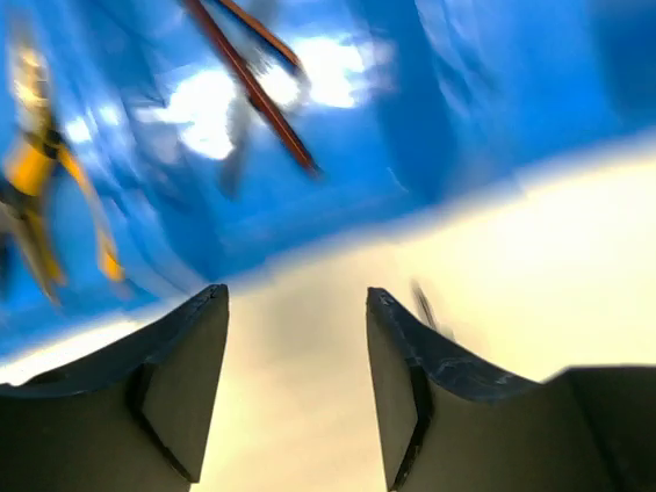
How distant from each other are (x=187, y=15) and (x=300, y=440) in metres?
0.294

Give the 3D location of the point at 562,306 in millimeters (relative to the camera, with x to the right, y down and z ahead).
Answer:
(170, 44, 335)

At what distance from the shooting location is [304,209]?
0.977 feet

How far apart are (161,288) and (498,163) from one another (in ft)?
0.741

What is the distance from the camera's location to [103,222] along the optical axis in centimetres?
18.1

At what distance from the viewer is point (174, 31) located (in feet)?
0.878

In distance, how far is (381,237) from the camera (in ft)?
1.018

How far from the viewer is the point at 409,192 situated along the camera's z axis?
0.993 ft

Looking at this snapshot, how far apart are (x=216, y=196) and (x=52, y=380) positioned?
0.740ft

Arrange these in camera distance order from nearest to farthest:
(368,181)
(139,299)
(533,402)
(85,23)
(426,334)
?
(533,402), (426,334), (85,23), (139,299), (368,181)

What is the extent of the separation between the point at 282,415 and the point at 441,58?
26.5 centimetres

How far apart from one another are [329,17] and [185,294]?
18.6 cm

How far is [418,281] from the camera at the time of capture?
0.319 m

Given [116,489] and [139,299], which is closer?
[116,489]

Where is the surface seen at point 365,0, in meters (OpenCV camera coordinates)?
(0.023, -0.150, 0.277)

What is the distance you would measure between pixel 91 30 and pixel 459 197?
23.2 centimetres

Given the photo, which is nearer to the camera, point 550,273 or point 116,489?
point 116,489

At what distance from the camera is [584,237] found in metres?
0.326

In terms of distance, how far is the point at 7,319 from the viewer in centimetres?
28.6

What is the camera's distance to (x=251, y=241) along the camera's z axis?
29.7 cm

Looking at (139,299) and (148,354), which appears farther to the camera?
(139,299)

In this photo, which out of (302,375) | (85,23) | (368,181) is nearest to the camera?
(85,23)

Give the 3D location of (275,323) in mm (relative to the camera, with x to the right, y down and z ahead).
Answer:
(-36, 53, 313)
